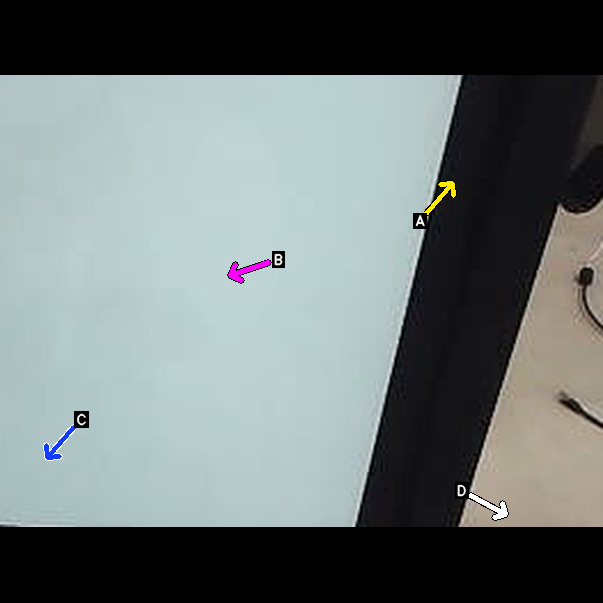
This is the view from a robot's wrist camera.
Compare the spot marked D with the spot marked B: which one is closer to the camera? The spot marked B is in front.
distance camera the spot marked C Approximately 380 millimetres.
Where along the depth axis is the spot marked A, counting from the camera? Close to 340 millimetres.
